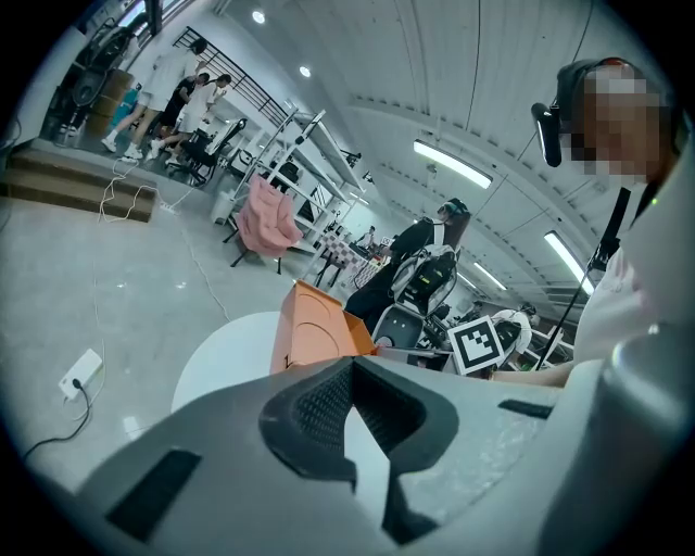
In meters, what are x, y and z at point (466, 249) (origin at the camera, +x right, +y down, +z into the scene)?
(3.515, -0.816, 4.333)

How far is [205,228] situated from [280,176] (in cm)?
116.3

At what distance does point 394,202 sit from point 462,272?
293.3 centimetres

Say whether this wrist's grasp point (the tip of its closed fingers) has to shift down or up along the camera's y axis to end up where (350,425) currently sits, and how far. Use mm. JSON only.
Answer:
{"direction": "down", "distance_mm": 196}

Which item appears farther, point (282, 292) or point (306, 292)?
point (282, 292)

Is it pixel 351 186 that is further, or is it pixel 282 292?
pixel 351 186

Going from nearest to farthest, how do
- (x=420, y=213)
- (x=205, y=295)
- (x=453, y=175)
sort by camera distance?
(x=205, y=295) → (x=453, y=175) → (x=420, y=213)

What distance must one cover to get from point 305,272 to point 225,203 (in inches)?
59.36

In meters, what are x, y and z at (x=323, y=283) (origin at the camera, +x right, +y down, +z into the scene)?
(-0.458, 0.133, 2.797)

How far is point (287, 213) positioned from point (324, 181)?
128.0cm

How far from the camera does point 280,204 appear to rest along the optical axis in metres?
2.000

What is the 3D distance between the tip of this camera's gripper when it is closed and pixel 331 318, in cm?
25.6

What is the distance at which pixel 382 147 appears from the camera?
3.143 meters

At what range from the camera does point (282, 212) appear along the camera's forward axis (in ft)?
6.525

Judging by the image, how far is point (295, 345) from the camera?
0.696 ft

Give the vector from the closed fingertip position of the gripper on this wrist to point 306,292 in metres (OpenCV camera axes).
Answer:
(-0.110, -0.014, 0.272)

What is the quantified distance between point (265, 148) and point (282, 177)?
0.642 meters

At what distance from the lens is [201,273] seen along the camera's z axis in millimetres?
1101

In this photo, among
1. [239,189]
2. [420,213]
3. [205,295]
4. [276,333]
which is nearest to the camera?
[276,333]

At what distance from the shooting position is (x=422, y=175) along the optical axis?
316.8cm

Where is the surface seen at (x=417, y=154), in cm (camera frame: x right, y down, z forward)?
(131.6, -236.7, 264.2)

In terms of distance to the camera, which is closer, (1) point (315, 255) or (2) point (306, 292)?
(2) point (306, 292)

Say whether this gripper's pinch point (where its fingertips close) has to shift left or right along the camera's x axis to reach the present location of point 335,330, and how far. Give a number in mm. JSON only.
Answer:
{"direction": "left", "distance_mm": 38}

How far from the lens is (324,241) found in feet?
7.069

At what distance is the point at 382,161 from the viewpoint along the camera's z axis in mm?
3755

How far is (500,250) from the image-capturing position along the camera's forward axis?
121.07 inches

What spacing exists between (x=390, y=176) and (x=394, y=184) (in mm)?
305
